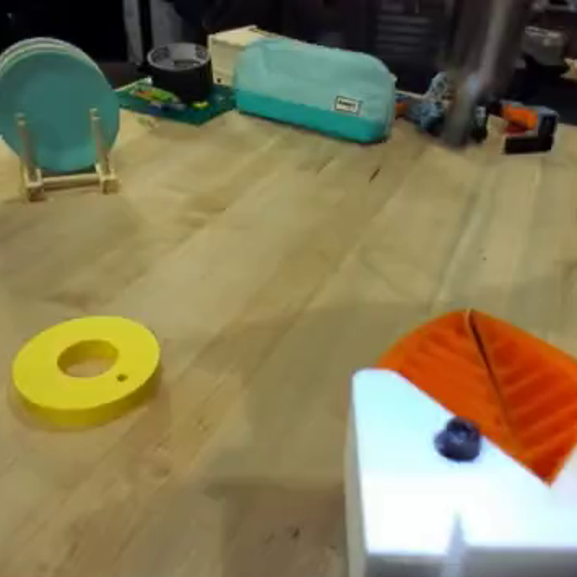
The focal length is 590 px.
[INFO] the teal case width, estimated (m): 0.102
